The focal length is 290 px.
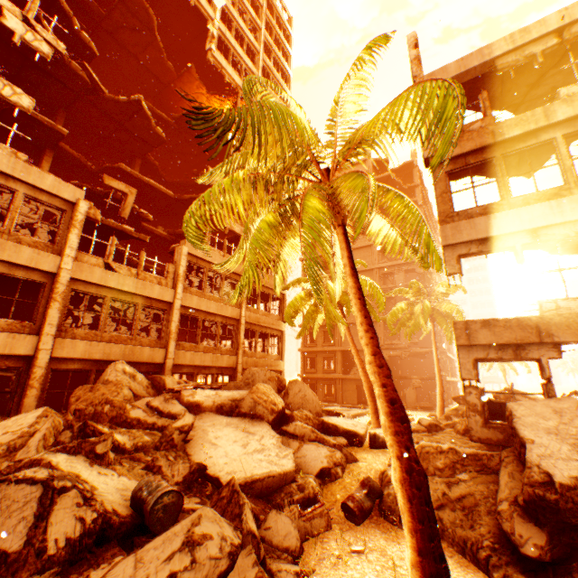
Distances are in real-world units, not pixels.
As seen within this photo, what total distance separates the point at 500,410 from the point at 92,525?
9995 mm

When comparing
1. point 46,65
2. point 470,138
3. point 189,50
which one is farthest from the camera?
point 189,50

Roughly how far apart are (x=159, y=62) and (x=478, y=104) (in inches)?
855

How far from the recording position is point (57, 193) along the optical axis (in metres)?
11.1

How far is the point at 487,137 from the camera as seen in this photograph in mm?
8930

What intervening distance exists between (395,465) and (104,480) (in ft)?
15.5

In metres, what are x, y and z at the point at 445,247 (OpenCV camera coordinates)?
(4.80, -1.26, 8.86)

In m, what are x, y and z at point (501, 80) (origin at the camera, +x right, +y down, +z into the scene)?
(7.61, -7.45, 10.34)

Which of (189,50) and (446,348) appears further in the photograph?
(446,348)

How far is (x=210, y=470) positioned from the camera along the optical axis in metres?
6.89

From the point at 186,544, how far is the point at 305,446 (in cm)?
650

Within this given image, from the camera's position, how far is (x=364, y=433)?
1055cm

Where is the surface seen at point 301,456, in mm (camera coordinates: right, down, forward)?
(360, 4945, 8531)

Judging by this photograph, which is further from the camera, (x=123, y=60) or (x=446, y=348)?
(x=446, y=348)

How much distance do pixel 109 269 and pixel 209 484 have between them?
11.0 m

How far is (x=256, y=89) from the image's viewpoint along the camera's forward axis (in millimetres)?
4875

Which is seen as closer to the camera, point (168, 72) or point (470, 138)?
point (470, 138)

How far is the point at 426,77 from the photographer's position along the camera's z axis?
10648 millimetres

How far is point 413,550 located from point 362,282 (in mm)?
15221

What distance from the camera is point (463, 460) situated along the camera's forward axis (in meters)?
6.49

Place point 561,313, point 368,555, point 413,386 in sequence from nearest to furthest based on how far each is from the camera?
point 368,555
point 561,313
point 413,386

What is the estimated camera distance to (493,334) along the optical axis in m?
7.57

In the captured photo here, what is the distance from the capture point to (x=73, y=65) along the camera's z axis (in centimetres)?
1576
